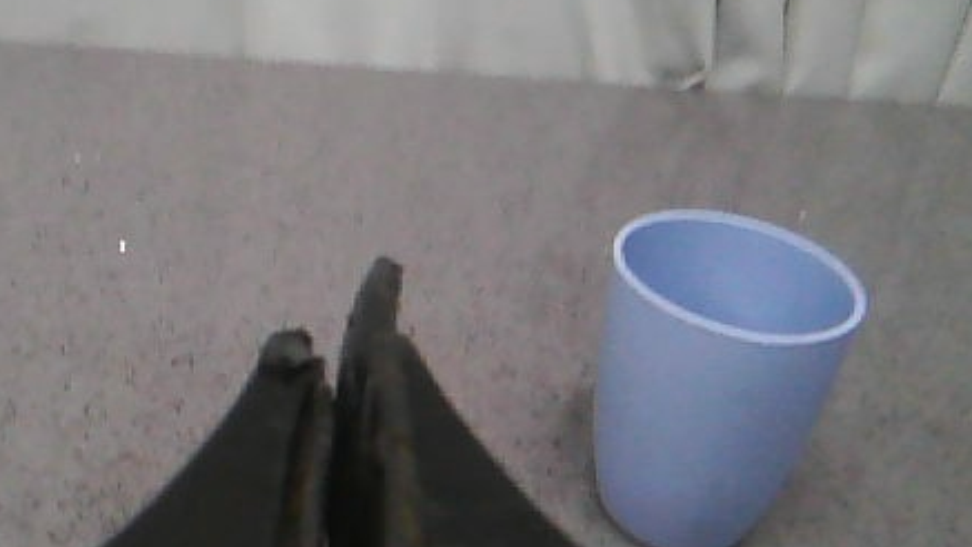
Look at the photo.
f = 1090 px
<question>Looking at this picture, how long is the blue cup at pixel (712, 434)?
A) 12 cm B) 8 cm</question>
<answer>A) 12 cm</answer>
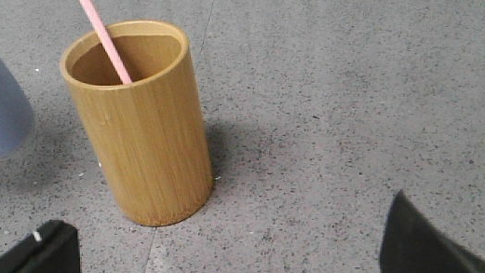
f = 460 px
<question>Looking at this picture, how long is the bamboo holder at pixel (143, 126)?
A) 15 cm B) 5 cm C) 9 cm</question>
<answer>A) 15 cm</answer>
